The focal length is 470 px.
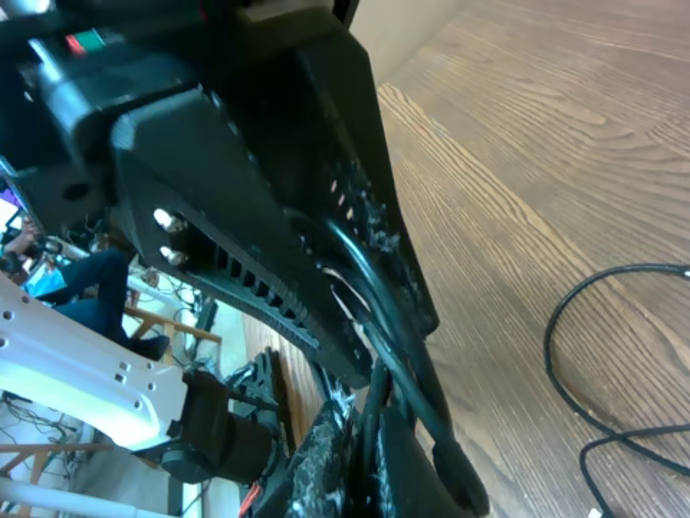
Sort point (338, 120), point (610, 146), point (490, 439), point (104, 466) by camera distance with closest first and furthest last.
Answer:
1. point (338, 120)
2. point (490, 439)
3. point (610, 146)
4. point (104, 466)

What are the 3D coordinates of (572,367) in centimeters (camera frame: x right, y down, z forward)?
(18.6, 8.9, 36.9)

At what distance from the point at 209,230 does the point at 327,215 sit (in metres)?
0.039

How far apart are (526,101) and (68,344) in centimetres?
55.9

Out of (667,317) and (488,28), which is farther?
(488,28)

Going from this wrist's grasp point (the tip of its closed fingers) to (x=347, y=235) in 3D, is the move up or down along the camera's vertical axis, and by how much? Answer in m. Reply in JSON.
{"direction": "up", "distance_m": 0.041}

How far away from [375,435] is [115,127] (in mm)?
77

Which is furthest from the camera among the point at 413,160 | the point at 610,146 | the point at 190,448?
the point at 413,160

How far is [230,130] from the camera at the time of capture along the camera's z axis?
101 millimetres

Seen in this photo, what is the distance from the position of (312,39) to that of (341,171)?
0.033 m

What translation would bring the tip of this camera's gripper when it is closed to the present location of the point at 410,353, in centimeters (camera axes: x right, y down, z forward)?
(1.0, -1.2, 1.7)

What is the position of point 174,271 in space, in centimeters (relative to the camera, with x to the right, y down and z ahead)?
(-4.8, 0.3, 13.6)

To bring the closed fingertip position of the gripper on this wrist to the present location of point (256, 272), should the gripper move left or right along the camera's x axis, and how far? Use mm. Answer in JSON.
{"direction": "left", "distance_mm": 26}

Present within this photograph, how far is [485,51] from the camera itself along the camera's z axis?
2.329 feet

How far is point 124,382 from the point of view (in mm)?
385

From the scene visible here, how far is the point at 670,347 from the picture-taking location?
32.8cm

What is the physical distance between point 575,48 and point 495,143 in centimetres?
16.1

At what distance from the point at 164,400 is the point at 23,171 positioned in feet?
1.091

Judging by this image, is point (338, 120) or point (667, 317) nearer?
point (338, 120)

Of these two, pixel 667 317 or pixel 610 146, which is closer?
pixel 667 317

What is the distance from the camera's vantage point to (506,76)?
2.087 feet

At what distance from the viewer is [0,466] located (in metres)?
2.414

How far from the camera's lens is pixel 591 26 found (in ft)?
1.881

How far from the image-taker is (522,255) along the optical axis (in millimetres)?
461

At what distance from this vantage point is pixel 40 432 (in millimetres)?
2770

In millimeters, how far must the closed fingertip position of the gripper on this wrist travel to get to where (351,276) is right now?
41

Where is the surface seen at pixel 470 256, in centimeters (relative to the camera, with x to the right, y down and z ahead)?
(13.9, -0.3, 50.6)
